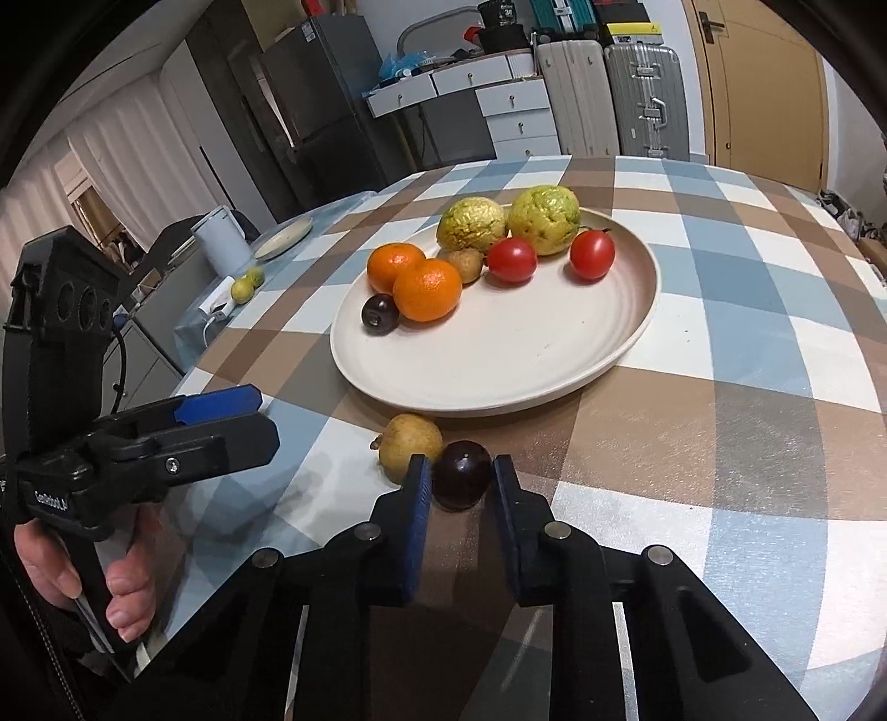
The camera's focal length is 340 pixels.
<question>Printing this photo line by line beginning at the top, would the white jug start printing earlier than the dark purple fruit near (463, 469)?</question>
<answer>yes</answer>
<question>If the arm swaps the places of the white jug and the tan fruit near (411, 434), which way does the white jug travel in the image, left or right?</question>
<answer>right</answer>
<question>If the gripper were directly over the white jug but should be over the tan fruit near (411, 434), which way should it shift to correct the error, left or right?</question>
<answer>right</answer>
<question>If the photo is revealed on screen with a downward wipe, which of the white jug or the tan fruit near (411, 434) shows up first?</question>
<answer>the white jug</answer>
